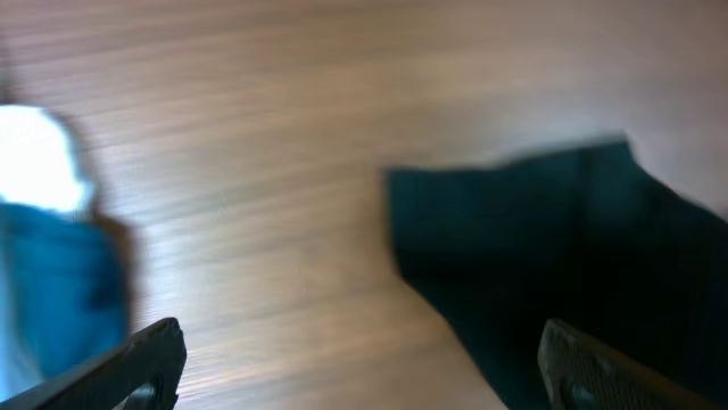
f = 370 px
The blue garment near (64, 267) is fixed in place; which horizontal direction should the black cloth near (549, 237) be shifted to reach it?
Left
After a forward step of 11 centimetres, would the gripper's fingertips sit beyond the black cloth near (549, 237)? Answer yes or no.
No
